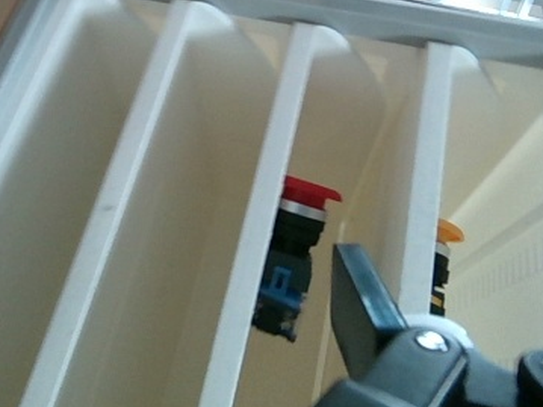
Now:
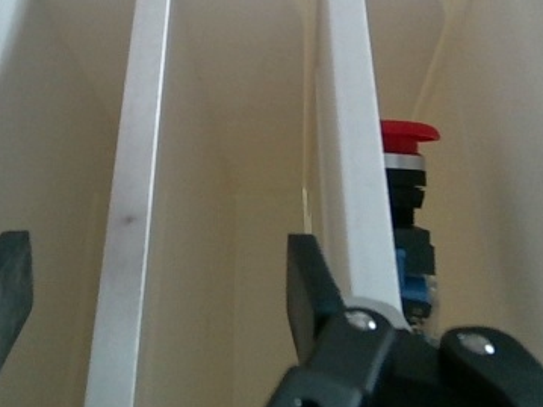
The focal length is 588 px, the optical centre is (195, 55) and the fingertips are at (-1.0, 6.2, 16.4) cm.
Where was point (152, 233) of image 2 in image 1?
[121, 222]
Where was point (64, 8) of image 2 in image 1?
[105, 38]
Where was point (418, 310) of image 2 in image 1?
[289, 313]
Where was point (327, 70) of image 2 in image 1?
[262, 140]
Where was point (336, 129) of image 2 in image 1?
[253, 182]
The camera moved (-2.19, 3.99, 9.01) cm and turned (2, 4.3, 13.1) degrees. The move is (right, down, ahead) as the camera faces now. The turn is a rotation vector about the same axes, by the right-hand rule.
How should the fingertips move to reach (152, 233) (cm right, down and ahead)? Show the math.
Match in image 1: (121, 222)
Lens distortion: small
Without the rotation = (121, 222) rotated by (-2, -4.3, -13.1) degrees = (118, 264)
Parallax in x = 118 - 152 = -34 px
Pixels from centre = 118 - 195 = -77 px
Depth = (focal length × move right - pixels from centre × move ahead) / parallax = (588 × (-2.19) - (-77) × 9.01) / (-34) = (-1287.72 - (-693.77)) / (-34) = -593.95 / (-34) = 17.5 cm
Right of the camera = (x - centre x) × depth / focal length = (152 - 195) × 17.5 / 588 = -1.3 cm
Down from the camera = (y - centre y) × depth / focal length = (233 - 55) × 17.5 / 588 = 5.3 cm
From the fingertips = (right, down, depth) - fingertips = (-1.3, 5.3, 17.5) - (-1.0, 6.2, 16.4) = (-0.3, -0.9, 1.1) cm
If I closed now, would that point be between the fingertips? maybe
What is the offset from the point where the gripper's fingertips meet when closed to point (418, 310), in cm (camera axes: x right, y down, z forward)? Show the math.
Match in image 1: (289, 313)
Lens distortion: small
Without the rotation = (289, 313) rotated by (-2, -4.3, -13.1) degrees = (304, 311)
Parallax in x = 304 - 418 = -114 px
Pixels from centre = 304 - 195 = 109 px
Depth = (focal length × move right - pixels from centre × move ahead) / parallax = (588 × (-2.19) - 109 × 9.01) / (-114) = (-1287.72 - 982.09) / (-114) = -2269.81 / (-114) = 19.9 cm
Right of the camera = (x - centre x) × depth / focal length = (418 - 195) × 19.9 / 588 = 7.5 cm
Down from the camera = (y - centre y) × depth / focal length = (310 - 55) × 19.9 / 588 = 8.6 cm
From the fingertips = (right, down, depth) - fingertips = (7.5, 8.6, 19.9) - (-1.0, 6.2, 16.4) = (8.5, 2.4, 3.5) cm
If I closed now, would that point be between the fingertips? no
